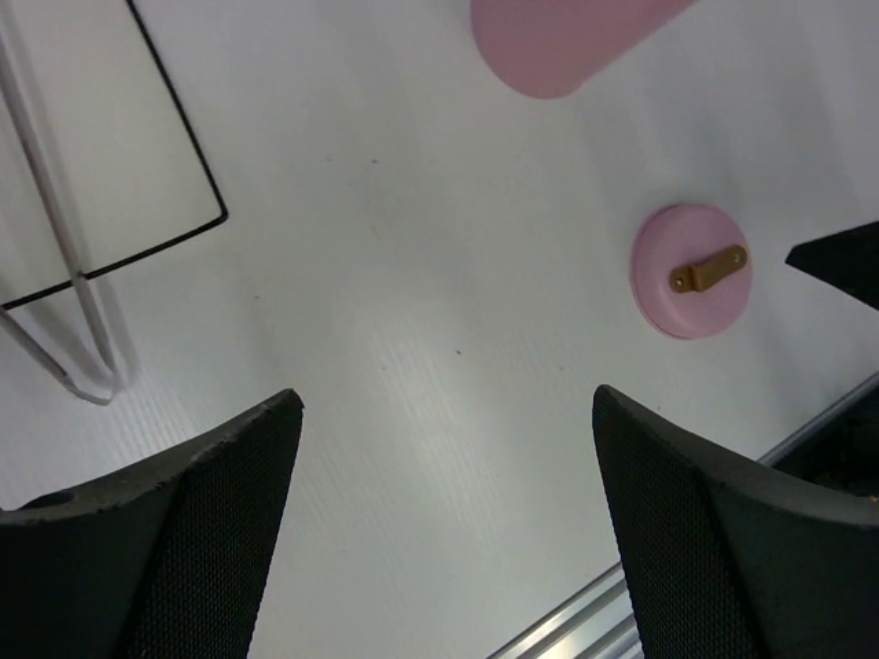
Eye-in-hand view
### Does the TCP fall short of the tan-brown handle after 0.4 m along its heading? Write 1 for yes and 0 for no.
0

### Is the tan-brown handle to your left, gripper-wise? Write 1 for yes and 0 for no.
0

